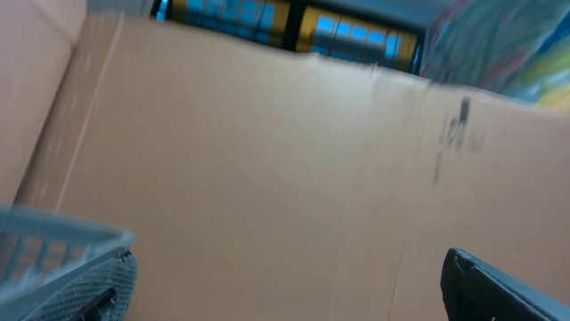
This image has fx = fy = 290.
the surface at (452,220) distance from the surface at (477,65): 128.9 centimeters.
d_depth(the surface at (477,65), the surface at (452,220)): 88.8 centimeters.
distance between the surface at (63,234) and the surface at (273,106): 47.7 centimeters.
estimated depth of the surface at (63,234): 45.8 centimeters.
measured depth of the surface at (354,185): 68.5 centimeters.
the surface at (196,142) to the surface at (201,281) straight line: 31.8 centimeters.
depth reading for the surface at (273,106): 70.2 centimeters.
